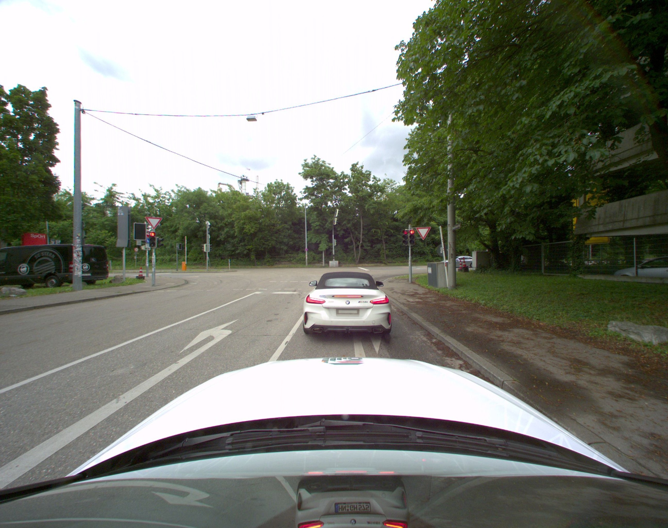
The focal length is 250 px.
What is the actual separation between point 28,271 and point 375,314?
62.1 feet

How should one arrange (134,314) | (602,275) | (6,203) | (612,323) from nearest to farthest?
(612,323)
(134,314)
(602,275)
(6,203)

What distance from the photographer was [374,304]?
188 inches

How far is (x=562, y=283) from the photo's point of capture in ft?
32.9

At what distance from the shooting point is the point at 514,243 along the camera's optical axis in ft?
49.5

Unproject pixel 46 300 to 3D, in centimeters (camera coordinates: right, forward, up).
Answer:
(-1091, 933, -141)

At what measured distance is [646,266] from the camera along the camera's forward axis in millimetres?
9798

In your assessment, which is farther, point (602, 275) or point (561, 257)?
point (561, 257)

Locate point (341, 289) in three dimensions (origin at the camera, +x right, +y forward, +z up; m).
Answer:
(0.05, 5.09, -0.55)

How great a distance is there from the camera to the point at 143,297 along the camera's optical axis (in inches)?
443

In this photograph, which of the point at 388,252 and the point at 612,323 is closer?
the point at 612,323

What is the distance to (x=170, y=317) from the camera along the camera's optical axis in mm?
6905

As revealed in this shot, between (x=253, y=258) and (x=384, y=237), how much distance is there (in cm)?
2114

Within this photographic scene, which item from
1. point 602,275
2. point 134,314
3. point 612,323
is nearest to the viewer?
point 612,323

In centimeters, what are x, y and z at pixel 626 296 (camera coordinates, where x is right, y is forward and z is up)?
(751, 652, -88)

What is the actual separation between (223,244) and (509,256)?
4071 cm

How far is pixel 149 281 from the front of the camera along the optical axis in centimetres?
1745

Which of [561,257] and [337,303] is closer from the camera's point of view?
[337,303]

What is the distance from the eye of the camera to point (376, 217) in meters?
42.0

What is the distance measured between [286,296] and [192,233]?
1391 inches

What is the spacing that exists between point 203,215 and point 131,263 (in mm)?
14284

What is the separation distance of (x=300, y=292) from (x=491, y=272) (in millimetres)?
13423

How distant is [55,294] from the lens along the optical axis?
36.7 feet
